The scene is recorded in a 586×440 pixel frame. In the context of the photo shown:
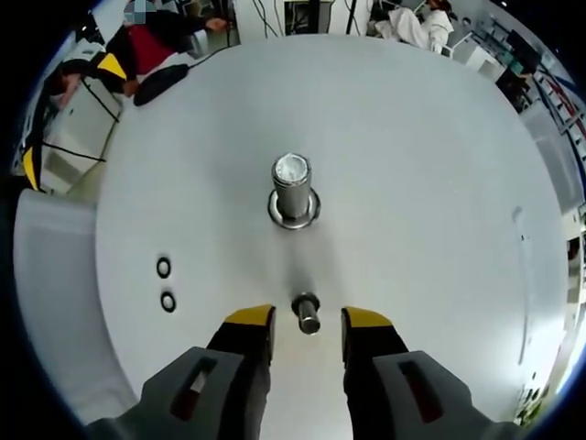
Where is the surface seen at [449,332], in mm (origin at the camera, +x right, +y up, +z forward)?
(144, -104, 123)

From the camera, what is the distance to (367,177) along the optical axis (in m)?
0.160

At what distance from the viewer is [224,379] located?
0.046 m

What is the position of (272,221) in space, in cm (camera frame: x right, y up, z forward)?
(-2.1, 0.2, 14.9)

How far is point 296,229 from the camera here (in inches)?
5.23

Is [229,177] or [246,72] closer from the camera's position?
[229,177]

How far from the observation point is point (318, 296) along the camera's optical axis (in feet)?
0.442

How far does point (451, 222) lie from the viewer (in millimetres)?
150

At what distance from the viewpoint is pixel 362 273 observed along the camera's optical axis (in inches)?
5.49

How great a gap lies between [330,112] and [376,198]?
0.340 feet

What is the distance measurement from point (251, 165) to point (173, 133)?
120mm

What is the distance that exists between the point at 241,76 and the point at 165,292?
0.270m

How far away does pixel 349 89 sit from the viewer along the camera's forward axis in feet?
0.627

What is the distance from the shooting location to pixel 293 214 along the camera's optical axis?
12.4 centimetres

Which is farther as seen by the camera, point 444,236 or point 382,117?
point 382,117

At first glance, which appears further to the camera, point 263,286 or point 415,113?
point 415,113

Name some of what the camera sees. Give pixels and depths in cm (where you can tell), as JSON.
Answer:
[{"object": "small upright bolt", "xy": [307, 311]}, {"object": "large upright bolt", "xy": [293, 186], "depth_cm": 8.7}]

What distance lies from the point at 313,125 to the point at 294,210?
0.107 meters
